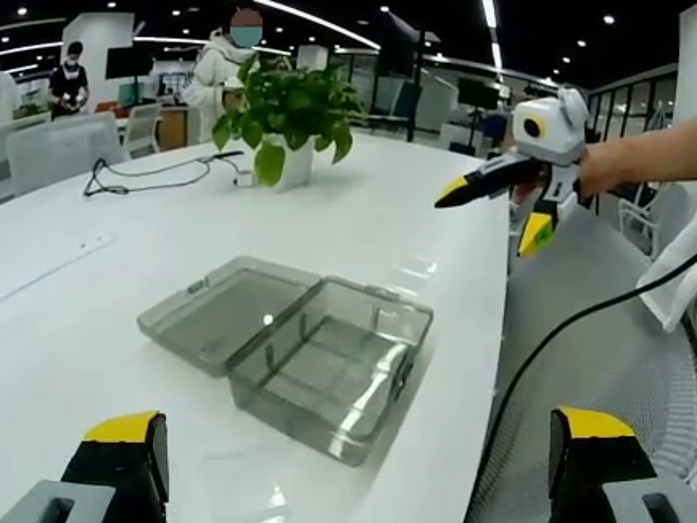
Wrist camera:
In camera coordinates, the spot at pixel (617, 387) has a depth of 16 cm.
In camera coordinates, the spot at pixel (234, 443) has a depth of 21 cm.
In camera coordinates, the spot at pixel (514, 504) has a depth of 16 cm.
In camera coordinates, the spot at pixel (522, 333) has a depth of 34 cm.
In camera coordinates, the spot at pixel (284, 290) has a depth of 35 cm.
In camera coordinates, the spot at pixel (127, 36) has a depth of 359 cm.
